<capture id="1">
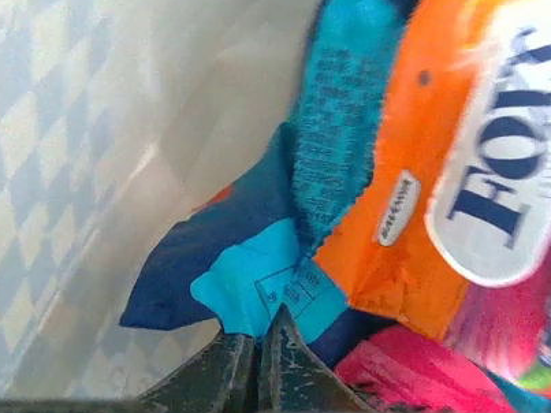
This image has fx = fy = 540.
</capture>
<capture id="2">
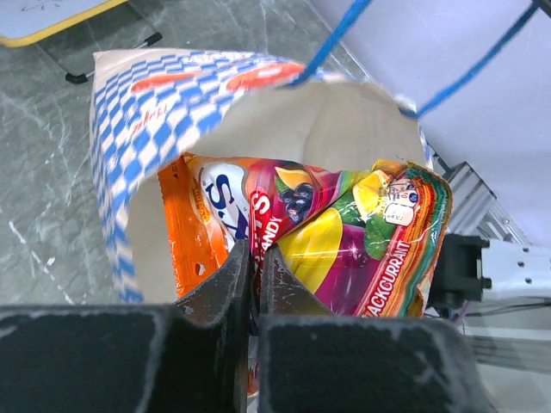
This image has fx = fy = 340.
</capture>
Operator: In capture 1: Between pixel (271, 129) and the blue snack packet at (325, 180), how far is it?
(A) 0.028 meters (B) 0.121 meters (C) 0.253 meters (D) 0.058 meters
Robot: D
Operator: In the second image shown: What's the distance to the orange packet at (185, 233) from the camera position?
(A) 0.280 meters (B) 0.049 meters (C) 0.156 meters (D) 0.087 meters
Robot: C
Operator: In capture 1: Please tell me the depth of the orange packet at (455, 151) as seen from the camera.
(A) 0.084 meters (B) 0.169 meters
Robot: B
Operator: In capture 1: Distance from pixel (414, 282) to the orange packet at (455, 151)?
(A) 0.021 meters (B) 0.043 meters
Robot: B
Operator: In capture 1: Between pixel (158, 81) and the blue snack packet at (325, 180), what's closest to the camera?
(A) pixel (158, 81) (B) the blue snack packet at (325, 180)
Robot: B
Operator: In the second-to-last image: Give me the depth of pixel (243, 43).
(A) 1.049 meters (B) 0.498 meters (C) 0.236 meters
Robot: C
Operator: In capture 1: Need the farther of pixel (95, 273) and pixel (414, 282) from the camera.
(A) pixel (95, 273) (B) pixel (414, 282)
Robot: A
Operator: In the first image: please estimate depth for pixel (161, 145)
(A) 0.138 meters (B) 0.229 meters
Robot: B
